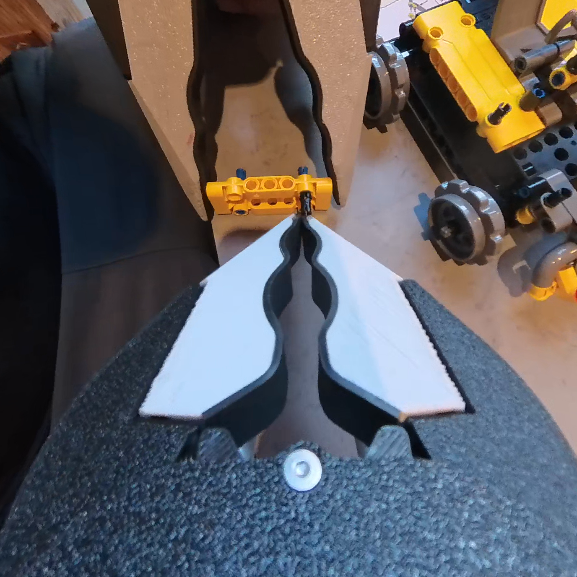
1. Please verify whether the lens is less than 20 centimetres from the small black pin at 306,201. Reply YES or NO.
YES
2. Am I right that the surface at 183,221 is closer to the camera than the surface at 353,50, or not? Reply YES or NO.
NO
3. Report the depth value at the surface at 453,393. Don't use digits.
seven centimetres
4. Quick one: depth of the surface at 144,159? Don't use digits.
twenty-six centimetres
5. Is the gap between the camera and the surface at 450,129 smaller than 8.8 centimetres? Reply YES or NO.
NO
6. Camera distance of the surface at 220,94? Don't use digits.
eighteen centimetres
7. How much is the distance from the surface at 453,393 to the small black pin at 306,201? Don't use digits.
ten centimetres
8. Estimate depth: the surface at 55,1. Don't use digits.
seventy-five centimetres
